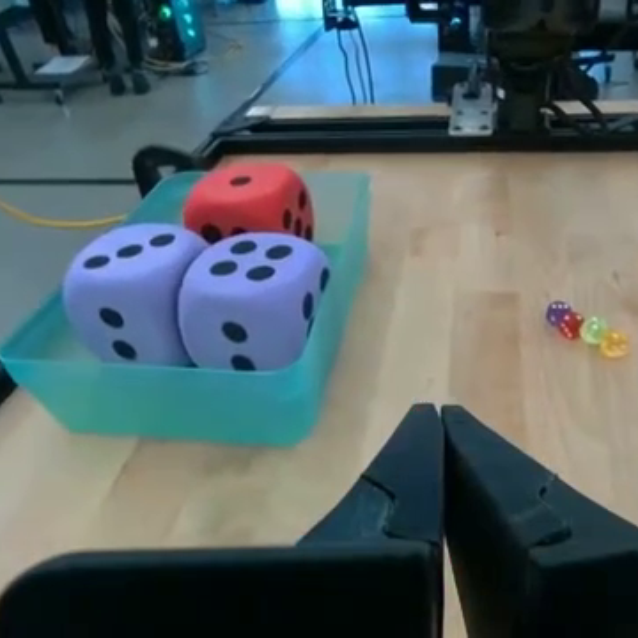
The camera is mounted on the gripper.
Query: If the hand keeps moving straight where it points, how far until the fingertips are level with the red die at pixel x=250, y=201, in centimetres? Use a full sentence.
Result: Counting only the direction the gripper points, the red die at pixel x=250, y=201 is ahead of the jaw tips by 32.6 cm.
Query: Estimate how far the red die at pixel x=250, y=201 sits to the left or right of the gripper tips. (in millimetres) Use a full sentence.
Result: Measured sideways from the fingers, the position of the red die at pixel x=250, y=201 is 110 mm to the left.
